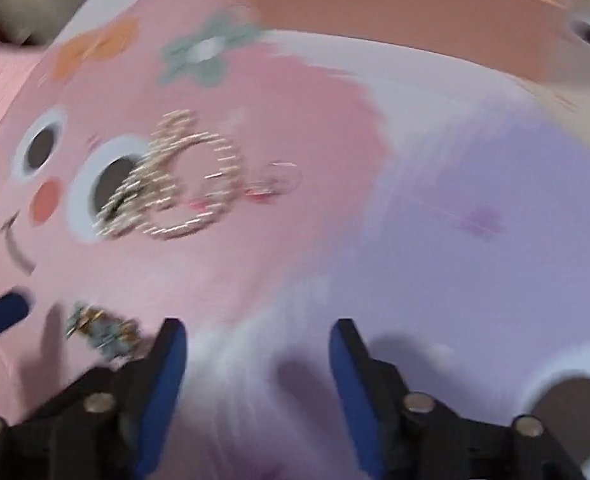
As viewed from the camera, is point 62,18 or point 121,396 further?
point 62,18

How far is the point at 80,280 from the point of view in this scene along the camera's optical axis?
0.19m

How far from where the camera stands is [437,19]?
151 mm

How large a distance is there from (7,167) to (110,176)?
0.15m

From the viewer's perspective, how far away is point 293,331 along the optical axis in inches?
5.89

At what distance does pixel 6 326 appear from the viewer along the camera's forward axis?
16.4 cm

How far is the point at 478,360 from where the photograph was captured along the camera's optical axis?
12.6 centimetres

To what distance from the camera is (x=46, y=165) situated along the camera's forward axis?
240mm

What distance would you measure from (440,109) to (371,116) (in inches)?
1.29

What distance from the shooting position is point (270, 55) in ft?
0.67

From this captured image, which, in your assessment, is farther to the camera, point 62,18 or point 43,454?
point 62,18

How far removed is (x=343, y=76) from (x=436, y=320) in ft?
0.41

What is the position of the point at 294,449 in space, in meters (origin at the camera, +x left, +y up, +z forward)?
(-0.001, -0.080, 0.134)

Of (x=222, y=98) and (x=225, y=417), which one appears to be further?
(x=222, y=98)

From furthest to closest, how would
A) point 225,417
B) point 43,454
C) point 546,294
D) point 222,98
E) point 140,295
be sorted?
point 222,98 > point 140,295 > point 225,417 > point 546,294 > point 43,454

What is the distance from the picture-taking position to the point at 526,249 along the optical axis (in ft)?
0.43

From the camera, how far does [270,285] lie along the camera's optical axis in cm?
15.9

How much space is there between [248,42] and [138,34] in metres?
0.11

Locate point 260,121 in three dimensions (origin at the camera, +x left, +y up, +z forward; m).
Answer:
(0.017, 0.060, 0.189)

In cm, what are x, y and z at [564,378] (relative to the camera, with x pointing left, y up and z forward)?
(-10.1, -5.1, 11.2)

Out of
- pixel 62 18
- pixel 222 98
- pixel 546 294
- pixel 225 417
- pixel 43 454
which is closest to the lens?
pixel 43 454

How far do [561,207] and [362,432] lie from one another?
4.77 inches

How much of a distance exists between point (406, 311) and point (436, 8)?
0.13 m
